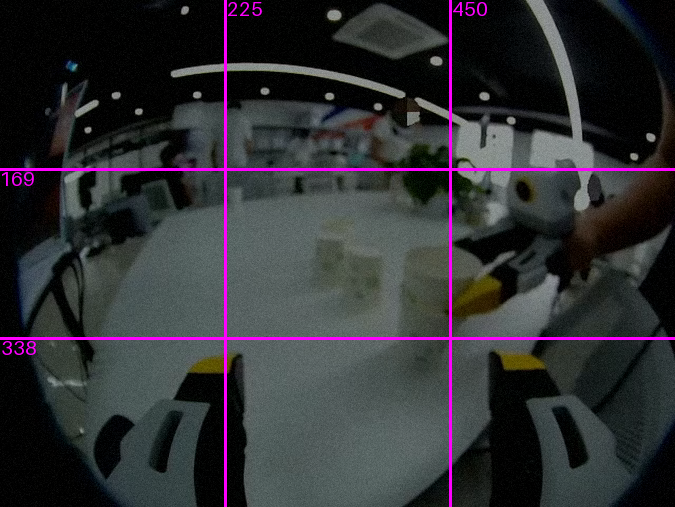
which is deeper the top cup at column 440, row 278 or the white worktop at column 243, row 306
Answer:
The white worktop.
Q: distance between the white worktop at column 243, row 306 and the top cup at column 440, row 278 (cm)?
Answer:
Around 27.6 cm.
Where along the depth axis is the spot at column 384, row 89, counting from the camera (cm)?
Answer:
Around 356.2 cm.
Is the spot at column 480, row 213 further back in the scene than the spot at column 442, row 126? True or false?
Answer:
False.
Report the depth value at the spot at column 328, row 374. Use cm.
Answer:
Around 21.4 cm.
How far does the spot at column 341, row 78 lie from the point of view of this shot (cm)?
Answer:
Around 314.4 cm.
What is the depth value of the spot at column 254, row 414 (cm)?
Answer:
Around 15.5 cm.
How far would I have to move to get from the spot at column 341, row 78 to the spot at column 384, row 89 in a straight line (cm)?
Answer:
Around 94.3 cm.
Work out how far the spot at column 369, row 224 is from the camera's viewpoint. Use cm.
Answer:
Around 73.6 cm.
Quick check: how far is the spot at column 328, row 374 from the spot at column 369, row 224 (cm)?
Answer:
Around 57.7 cm.
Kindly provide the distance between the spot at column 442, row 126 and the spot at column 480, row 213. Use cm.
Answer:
Around 597.5 cm.
